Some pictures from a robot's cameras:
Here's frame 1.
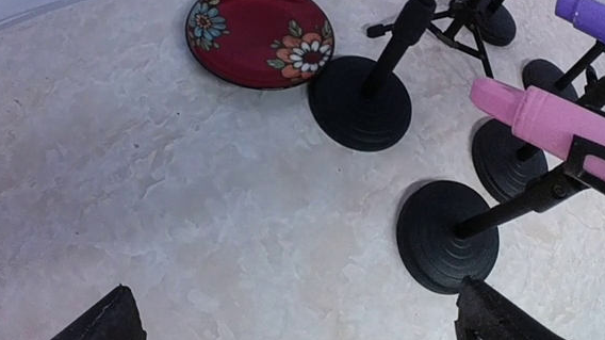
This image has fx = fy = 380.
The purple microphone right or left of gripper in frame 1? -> Right
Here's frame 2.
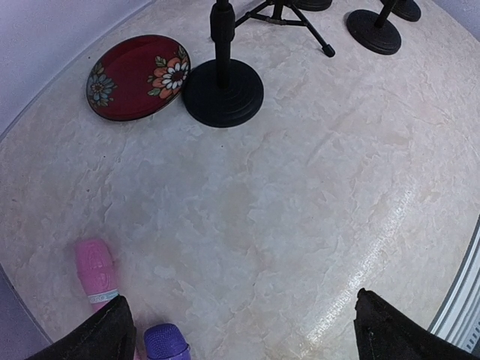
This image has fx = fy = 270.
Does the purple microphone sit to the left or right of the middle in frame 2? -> Left
